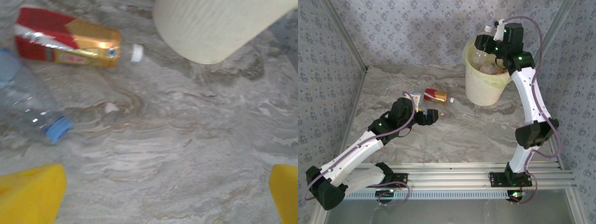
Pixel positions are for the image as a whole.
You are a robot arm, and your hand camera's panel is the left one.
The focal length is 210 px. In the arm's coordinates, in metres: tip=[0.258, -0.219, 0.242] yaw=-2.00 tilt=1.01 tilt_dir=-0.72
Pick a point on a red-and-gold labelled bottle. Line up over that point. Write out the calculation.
Red-and-gold labelled bottle: at (68, 43)
Spot straight below the gripper: (98, 197)
Gap right in the image ~ -0.080 m
Gap up in the image ~ 0.191 m
Image right, in the arm's axes = (cos(yaw), sin(yaw)) = (cos(-2.00), sin(-2.00)) = (-0.416, -0.909)
Image up, in the arm's axes = (-sin(yaw), cos(yaw)) = (0.909, -0.416)
Move = gap right * image right + gap up * image up = -0.080 * (-0.416, -0.909) + 0.191 * (0.909, -0.416) = (0.207, -0.007) m
Goal = tip + move = (0.258, -0.219) + (0.207, -0.007) = (0.465, -0.226) m
Length of the move = sqrt(0.207**2 + (-0.007)**2) = 0.207 m
Lined up to begin with (within 0.02 m)? 0.207 >= 0.02, so no
